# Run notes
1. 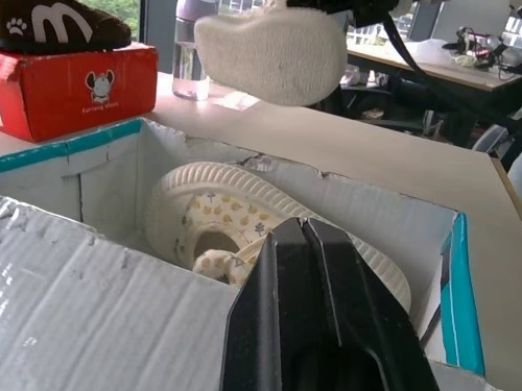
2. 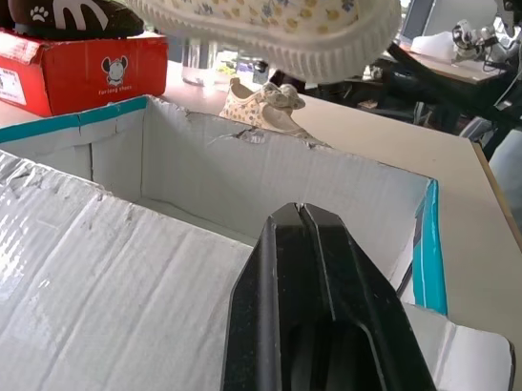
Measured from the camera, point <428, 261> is 16.3 centimeters away.
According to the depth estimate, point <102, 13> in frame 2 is 46.3 centimeters from the camera.
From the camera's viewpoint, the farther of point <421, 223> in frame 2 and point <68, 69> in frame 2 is point <68, 69> in frame 2.
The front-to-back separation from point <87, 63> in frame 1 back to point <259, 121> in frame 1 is 18.0 centimeters.
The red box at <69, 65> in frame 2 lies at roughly 43.7 centimeters from the camera.
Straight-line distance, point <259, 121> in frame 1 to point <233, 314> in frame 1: 60.1 centimeters.
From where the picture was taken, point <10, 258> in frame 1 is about 15.8 centimeters away.
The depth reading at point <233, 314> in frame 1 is 6.8 centimeters.
